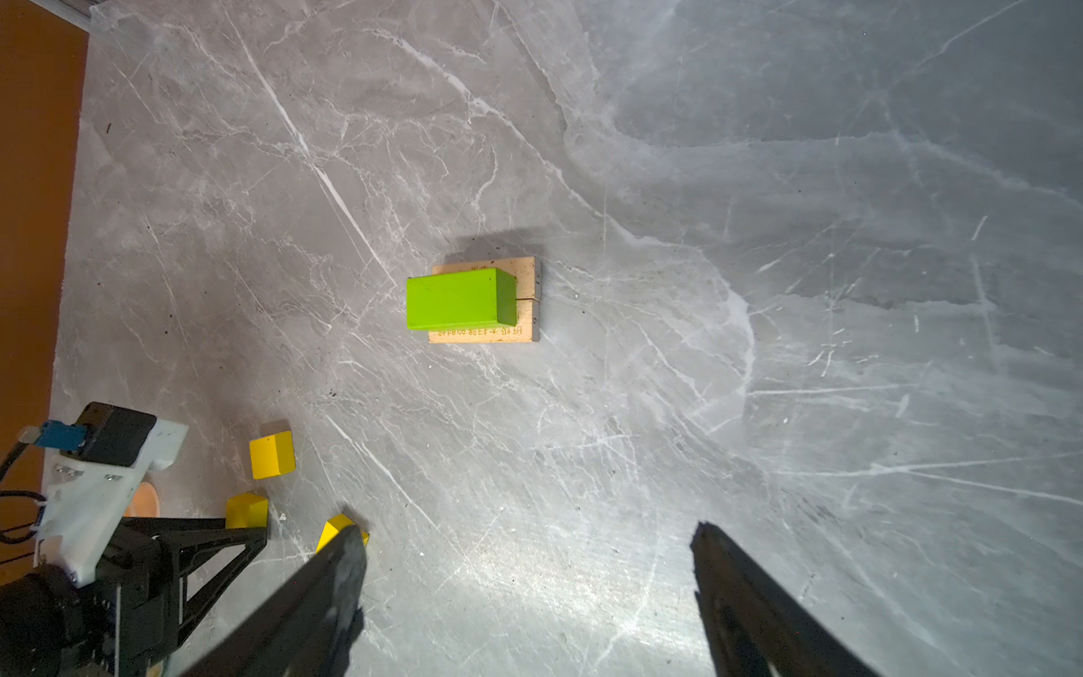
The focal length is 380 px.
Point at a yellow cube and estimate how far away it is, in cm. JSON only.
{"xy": [272, 449], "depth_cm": 30.1}
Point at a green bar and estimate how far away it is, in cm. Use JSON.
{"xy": [468, 299], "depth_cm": 21.4}
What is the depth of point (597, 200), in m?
0.238
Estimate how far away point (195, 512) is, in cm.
35.2
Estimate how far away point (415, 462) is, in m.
0.272
